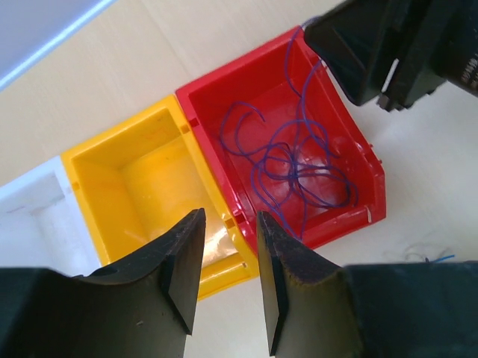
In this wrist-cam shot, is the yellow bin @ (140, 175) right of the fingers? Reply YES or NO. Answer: NO
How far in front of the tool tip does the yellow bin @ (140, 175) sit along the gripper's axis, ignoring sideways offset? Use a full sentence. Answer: Counting only the direction the gripper points, the yellow bin @ (140, 175) is ahead of the jaw tips by 5 inches.
